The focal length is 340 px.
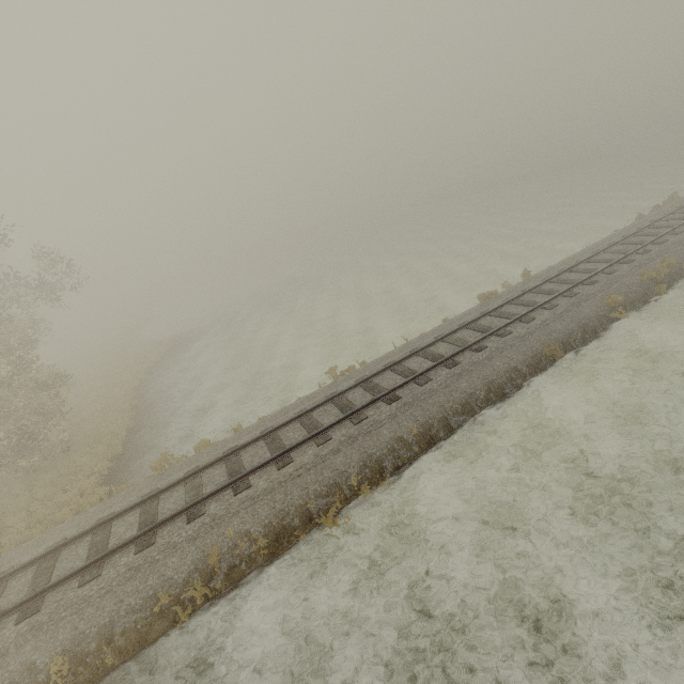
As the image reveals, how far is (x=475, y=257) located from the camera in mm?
30078

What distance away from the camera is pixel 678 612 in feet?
19.4

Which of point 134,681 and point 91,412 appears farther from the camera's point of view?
point 91,412

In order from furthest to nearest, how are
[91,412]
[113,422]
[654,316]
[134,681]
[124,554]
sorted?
1. [91,412]
2. [113,422]
3. [654,316]
4. [124,554]
5. [134,681]

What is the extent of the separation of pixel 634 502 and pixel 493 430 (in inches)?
147

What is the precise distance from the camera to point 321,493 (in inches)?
377

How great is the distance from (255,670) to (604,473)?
30.0 ft

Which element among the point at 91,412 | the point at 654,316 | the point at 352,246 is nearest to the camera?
the point at 654,316

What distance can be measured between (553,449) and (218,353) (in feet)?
73.6

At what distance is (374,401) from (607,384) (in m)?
7.80

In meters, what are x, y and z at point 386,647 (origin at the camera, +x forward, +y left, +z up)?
(6.61, -0.86, -5.90)

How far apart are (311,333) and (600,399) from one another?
17025mm

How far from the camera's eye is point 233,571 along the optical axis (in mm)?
8500

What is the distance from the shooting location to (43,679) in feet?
23.9

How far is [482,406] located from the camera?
11320mm

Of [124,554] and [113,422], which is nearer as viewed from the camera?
[124,554]

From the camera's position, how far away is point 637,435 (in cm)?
938

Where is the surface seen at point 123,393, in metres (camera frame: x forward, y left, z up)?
(22.12, 14.14, -3.35)

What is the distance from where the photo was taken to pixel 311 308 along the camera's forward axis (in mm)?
29953

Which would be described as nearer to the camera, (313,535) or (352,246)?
(313,535)

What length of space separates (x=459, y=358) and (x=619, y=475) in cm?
592
